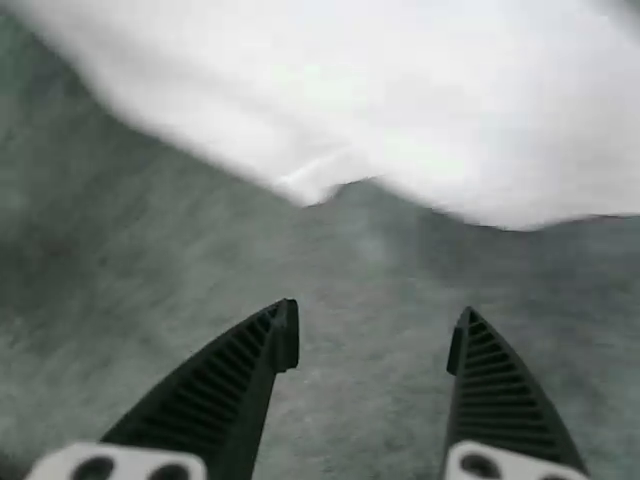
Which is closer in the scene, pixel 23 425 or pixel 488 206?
pixel 488 206

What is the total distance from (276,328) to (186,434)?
0.038 m

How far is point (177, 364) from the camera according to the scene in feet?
0.736

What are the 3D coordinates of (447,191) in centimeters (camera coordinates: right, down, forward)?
(5.2, -2.2, 19.9)

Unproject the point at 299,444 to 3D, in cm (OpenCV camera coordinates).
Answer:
(-1.7, 11.1, 24.5)

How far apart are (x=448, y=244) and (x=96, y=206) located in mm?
157

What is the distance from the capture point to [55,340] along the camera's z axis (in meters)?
0.217

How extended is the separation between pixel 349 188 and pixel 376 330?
73mm

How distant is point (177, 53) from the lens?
0.177 m

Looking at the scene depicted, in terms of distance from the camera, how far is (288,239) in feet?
0.669

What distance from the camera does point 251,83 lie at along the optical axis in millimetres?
182

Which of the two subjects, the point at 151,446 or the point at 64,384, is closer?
the point at 151,446

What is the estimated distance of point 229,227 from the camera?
0.660 ft

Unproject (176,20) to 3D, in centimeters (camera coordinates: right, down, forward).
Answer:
(-5.9, -8.4, 17.4)

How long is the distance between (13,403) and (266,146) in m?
0.186

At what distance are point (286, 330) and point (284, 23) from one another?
12.2cm

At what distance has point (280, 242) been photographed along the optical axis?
8.04 inches

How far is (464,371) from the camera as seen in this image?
0.101 metres

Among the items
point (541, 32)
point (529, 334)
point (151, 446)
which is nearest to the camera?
point (151, 446)

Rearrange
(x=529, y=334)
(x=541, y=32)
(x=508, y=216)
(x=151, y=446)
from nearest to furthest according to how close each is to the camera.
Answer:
1. (x=151, y=446)
2. (x=541, y=32)
3. (x=508, y=216)
4. (x=529, y=334)

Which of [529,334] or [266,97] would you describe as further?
[529,334]

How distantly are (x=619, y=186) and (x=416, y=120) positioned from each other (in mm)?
97

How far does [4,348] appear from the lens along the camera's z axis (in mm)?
218
